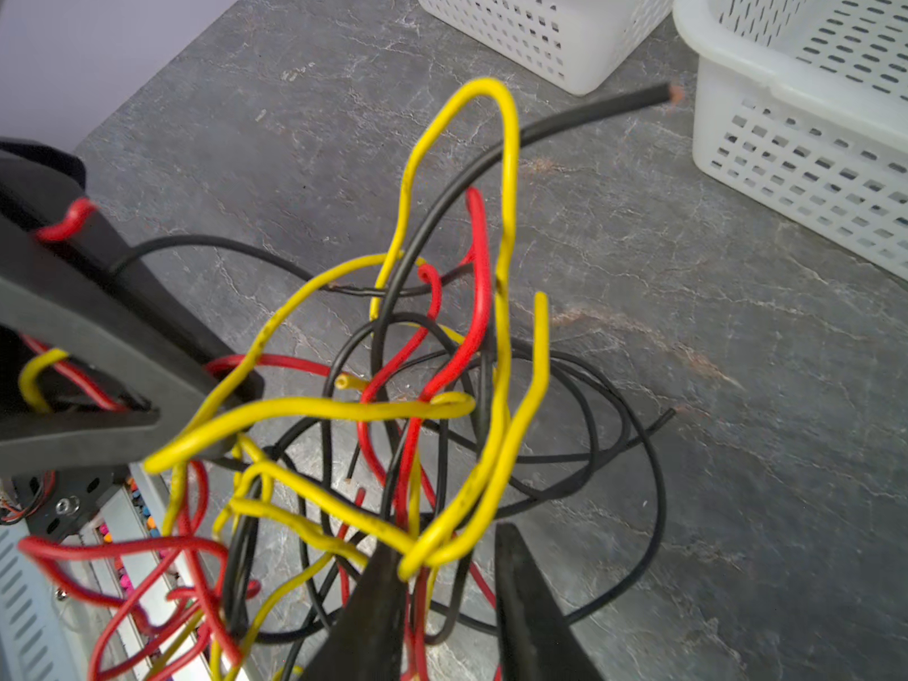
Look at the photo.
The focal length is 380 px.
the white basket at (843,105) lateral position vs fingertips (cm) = right: 15
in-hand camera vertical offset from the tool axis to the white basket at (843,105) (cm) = up: 9
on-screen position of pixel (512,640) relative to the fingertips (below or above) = below
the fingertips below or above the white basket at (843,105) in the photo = below
